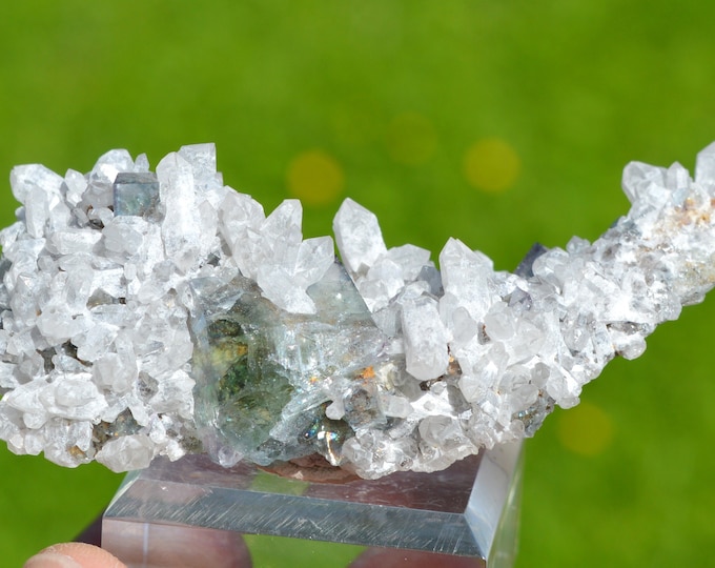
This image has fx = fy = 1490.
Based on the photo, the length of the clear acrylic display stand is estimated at 5 cm.
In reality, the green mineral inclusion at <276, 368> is 2 cm wide.
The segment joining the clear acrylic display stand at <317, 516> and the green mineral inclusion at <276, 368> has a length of 2 cm.
